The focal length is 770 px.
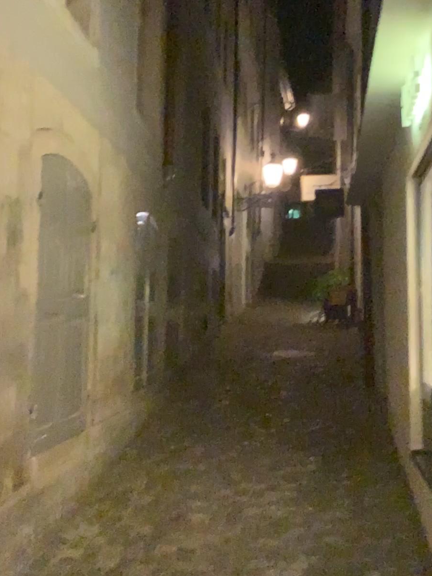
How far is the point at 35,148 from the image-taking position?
4.28 m

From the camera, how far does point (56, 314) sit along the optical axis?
4.82m

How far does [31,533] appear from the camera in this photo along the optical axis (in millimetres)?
4331

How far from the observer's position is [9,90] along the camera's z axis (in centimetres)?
387

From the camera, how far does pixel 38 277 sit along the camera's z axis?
4.39 metres

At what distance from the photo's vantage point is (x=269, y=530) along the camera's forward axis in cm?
473

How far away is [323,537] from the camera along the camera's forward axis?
15.1 ft

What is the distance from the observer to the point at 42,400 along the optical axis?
4.61m

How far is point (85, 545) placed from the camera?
4382 millimetres
